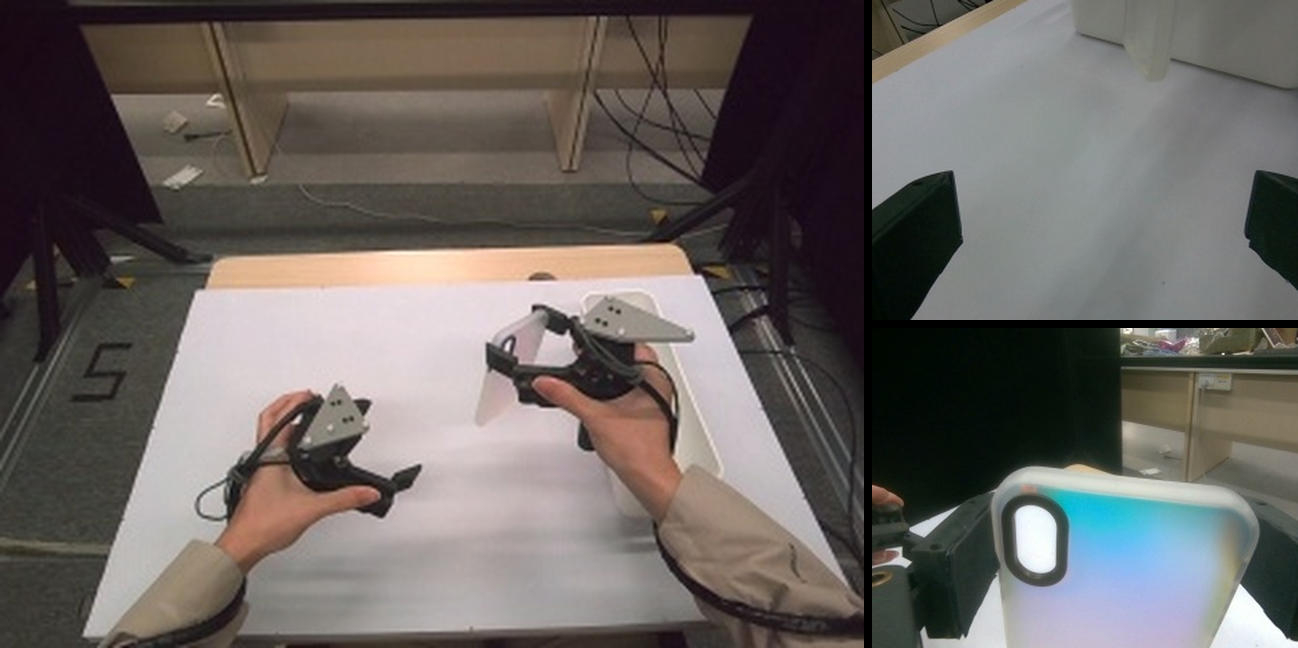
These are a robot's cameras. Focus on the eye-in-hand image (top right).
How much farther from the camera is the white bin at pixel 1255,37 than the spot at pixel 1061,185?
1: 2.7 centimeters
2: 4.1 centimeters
2: 4.1 centimeters
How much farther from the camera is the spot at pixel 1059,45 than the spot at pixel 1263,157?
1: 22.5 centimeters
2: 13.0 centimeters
2: 13.0 centimeters
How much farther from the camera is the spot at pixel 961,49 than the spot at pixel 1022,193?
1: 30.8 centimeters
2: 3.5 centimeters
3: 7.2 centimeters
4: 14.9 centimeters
4: 14.9 centimeters
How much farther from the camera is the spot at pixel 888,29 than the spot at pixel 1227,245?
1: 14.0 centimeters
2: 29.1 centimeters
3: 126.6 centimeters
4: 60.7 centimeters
3: 126.6 centimeters
